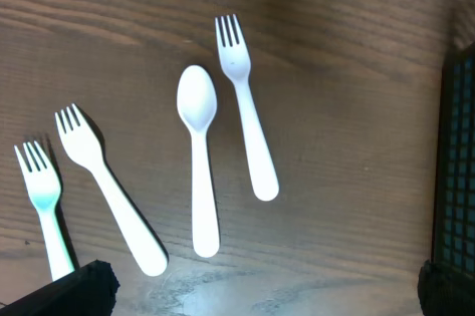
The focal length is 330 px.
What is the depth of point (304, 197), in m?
0.288
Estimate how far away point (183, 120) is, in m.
0.281
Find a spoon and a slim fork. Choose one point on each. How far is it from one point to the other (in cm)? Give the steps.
Spoon: at (195, 94), depth ≈ 27.4 cm
Slim fork: at (231, 43), depth ≈ 28.1 cm
Gap across the image ≈ 5.5 cm
Depth gap = 28.1 - 27.4 = 0.7 cm
Straight-line distance = √(gap across the image² + depth gap²) = √(5.5² + 0.7²) = 5.5 cm
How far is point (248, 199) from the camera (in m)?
0.284
